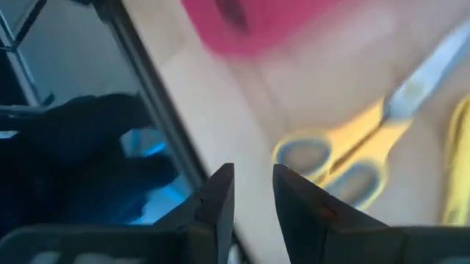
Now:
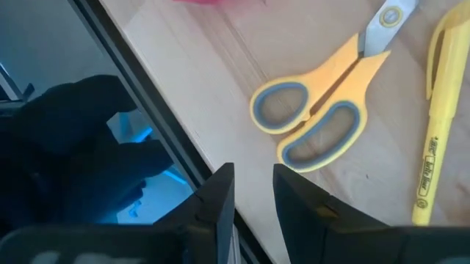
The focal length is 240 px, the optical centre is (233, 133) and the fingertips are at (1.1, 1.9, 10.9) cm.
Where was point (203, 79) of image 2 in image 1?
[230, 121]
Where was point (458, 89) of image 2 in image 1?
out of view
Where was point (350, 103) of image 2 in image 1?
[371, 165]
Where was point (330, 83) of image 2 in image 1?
[354, 143]
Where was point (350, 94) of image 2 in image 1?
[371, 156]
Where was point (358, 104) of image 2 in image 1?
[379, 167]
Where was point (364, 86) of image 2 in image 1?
[386, 149]
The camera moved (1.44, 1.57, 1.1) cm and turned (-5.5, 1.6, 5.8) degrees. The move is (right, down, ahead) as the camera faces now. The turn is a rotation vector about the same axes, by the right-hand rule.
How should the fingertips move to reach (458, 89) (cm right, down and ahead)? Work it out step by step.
In image 1: out of view, so can't triangulate
Depth ≈ 12.9 cm
Right of the camera ≈ 12.3 cm
Down from the camera ≈ -2.4 cm
From the fingertips = (right, down, depth) − fingertips = (12.3, -2.4, 12.9) − (1.1, 1.9, 10.9) = (11.2, -4.3, 2.0) cm
Is that point where the fingertips would close? no
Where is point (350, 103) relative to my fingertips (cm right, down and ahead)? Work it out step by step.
In image 1: (371, 165)
Lens distortion: small
Without the rotation = (371, 165) rotated by (5.5, -1.6, -5.8) degrees = (363, 128)
Parallax in y = 128 − 103 = 25 px
Pixels from centre = 128 − 133 = -5 px
Depth = (focal length × move down − pixels from centre × move ahead) ÷ parallax = (240 × 1.57 − (-5) × 1.1) ÷ 25 = (376.8 − (-5.5)) ÷ 25 = 382.3 ÷ 25 = 15.3 cm
Right of the camera = (x − centre x) × depth ÷ focal length = (350 − 233) × 15.3 ÷ 240 = 7.5 cm
Down from the camera = (y − centre y) × depth ÷ focal length = (103 − 133) × 15.3 ÷ 240 = -1.9 cm
From the fingertips = (right, down, depth) − fingertips = (7.5, -1.9, 15.3) − (1.1, 1.9, 10.9) = (6.4, -3.8, 4.4) cm
Is that point where the fingertips would close? no
